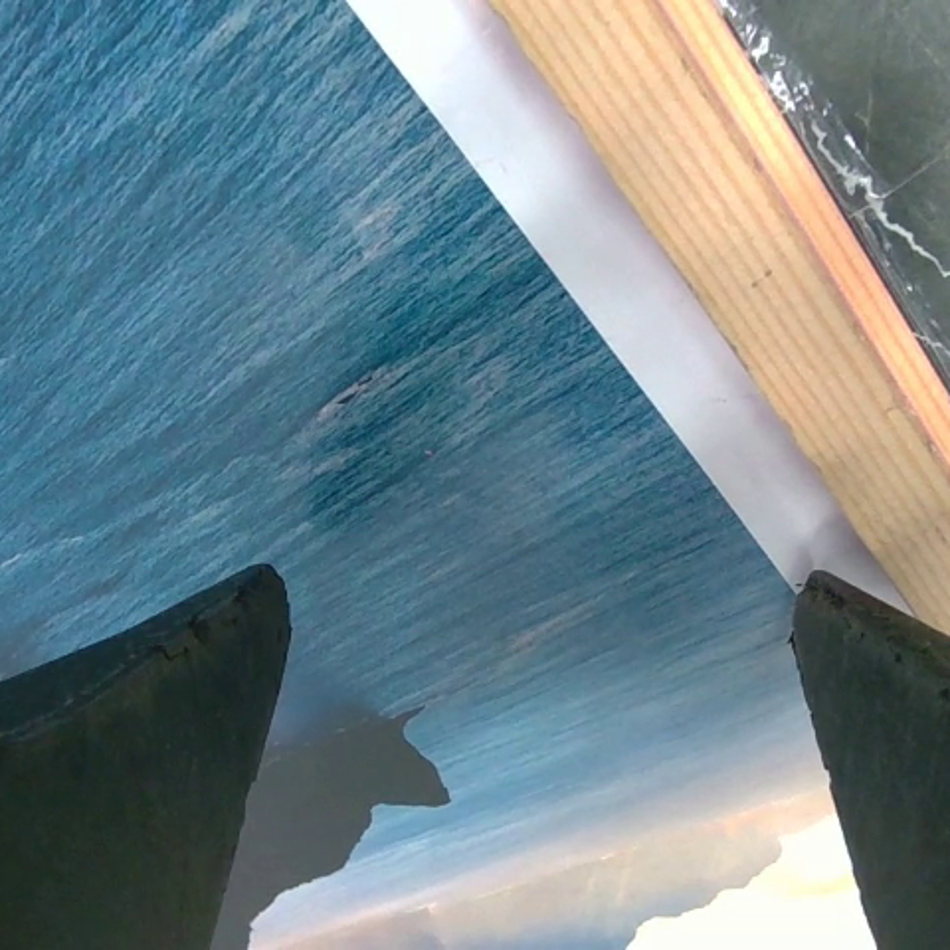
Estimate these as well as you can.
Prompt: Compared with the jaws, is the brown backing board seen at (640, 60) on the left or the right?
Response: right

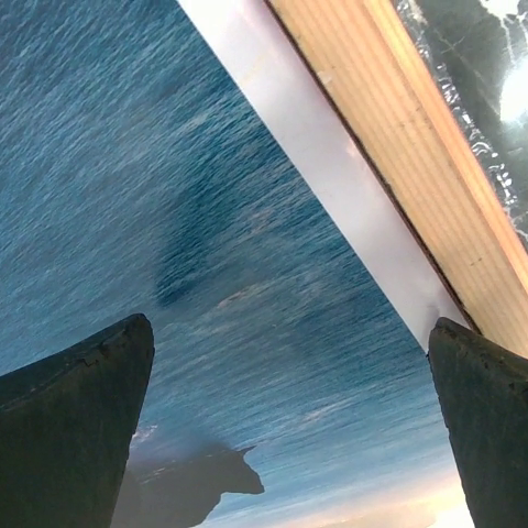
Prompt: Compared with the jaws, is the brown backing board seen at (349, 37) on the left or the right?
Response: right

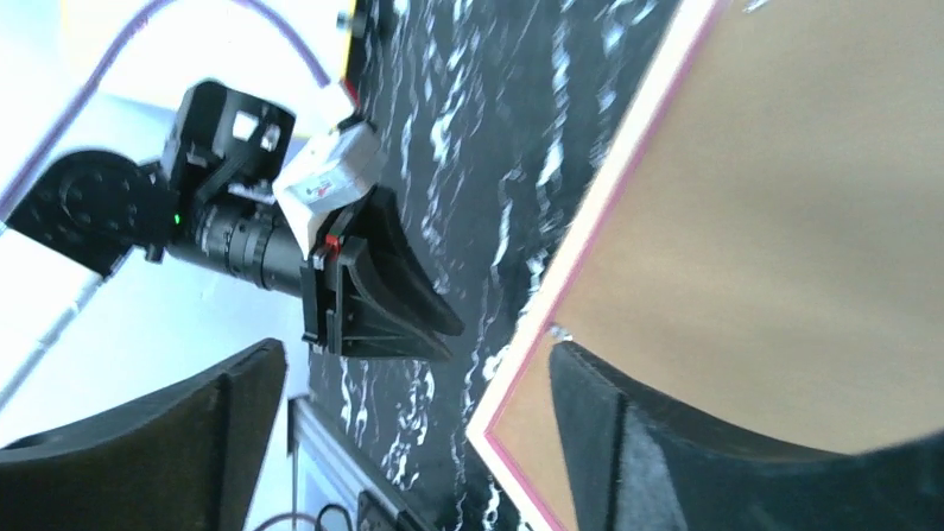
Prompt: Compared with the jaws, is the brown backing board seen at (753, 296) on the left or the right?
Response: right

